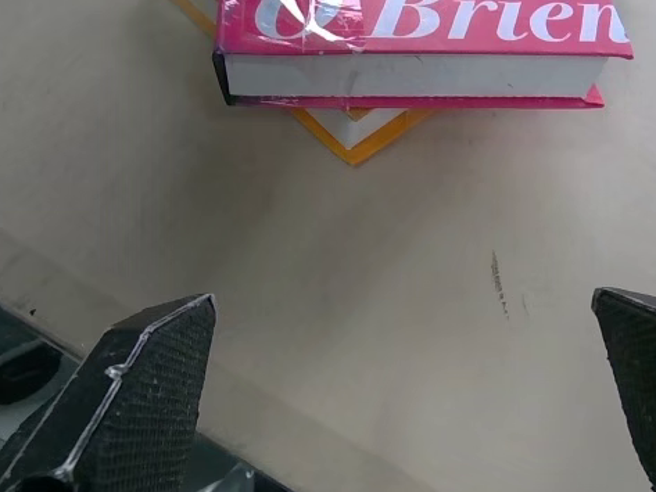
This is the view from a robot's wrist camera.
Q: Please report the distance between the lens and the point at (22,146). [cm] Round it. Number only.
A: 23
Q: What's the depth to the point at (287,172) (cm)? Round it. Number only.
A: 23
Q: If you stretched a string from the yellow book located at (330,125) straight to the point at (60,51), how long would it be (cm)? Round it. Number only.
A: 13
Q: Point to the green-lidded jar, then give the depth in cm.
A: not visible
